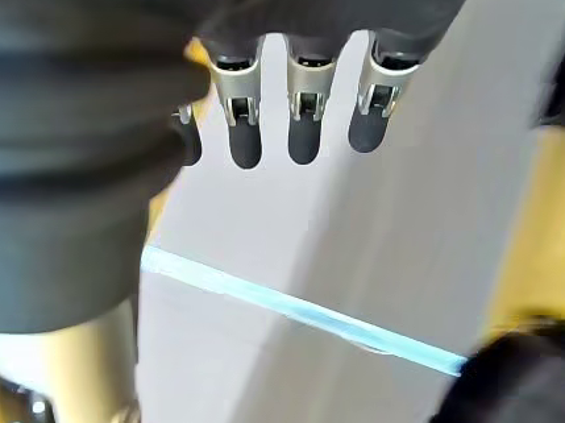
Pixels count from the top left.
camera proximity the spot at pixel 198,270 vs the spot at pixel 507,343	The spot at pixel 507,343
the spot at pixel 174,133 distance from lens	7.3 cm
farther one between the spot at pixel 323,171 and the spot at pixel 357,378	The spot at pixel 323,171
